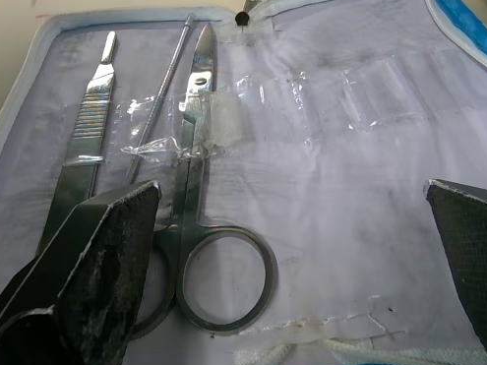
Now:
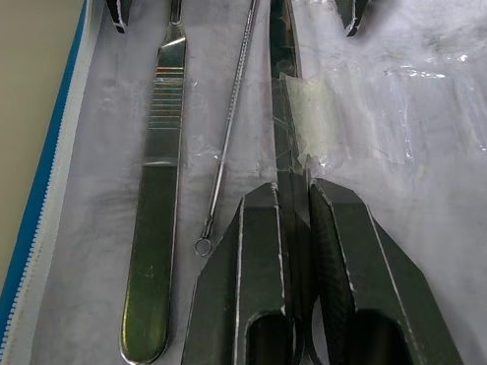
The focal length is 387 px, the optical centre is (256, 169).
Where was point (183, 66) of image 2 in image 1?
[109, 92]
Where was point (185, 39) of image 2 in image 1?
[113, 74]
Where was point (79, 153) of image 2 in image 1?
[3, 164]
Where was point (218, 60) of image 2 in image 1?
[145, 86]
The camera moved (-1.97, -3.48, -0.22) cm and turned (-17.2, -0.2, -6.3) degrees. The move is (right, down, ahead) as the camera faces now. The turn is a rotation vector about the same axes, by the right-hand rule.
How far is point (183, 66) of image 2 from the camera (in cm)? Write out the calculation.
In image 1: (109, 92)
Lens distortion: small
Corrected for the turn = (109, 92) rotated by (17.2, 0.2, 6.3) degrees = (110, -59)
Parallax in y = -59 − 66 = -125 px
Pixels from centre = -59 − 169 = -228 px
Depth = (focal length × move down − pixels from centre × move ahead) ÷ parallax = (387 × (-3.48) − (-228) × (-0.22)) ÷ (-125) = (-1346.76 − 50.16) ÷ (-125) = -1396.92 ÷ (-125) = 11.2 cm
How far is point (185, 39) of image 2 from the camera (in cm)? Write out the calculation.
In image 1: (113, 74)
Lens distortion: small
Corrected for the turn = (113, 74) rotated by (17.2, 0.2, 6.3) degrees = (114, -81)
Parallax in y = -81 − 39 = -120 px
Pixels from centre = -81 − 169 = -250 px
Depth = (focal length × move down − pixels from centre × move ahead) ÷ parallax = (387 × (-3.48) − (-250) × (-0.22)) ÷ (-120) = (-1346.76 − 55) ÷ (-120) = -1401.76 ÷ (-120) = 11.7 cm
